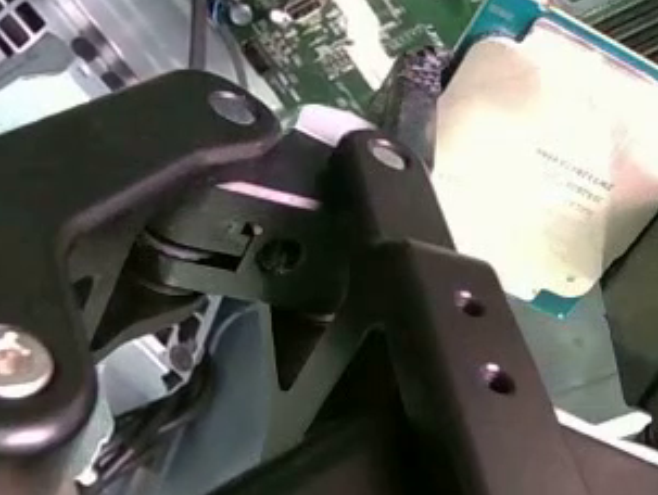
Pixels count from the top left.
Prompt: What distance is the spot at pixel (485, 118) from the camera at (millimeters)?
Response: 139 mm.

Prompt: Seen from the camera, which is farther off, the cpu at (585, 140) or the spot at pixel (348, 426)?
Response: The cpu at (585, 140).

Prompt: Estimate the camera's range to the spot at pixel (437, 363). (in millimeters)
Response: 78 mm.

Prompt: From the camera, how far is the spot at pixel (407, 350) (millimeters)?
Response: 81 mm.

Prompt: Not the pixel distance, the real one: how far is the spot at pixel (583, 96) from the cpu at (585, 140) (millimeters)?
Response: 7 mm.

Prompt: Could you estimate how far the spot at pixel (389, 320) is from the camera (millimeters)?
Response: 86 mm.

Prompt: Say the depth of the spot at pixel (513, 265). (in millimeters)
Response: 149 mm.

Prompt: Between the spot at pixel (485, 118) and the spot at pixel (513, 265), how far is it (millimeters)?
Response: 27 mm.

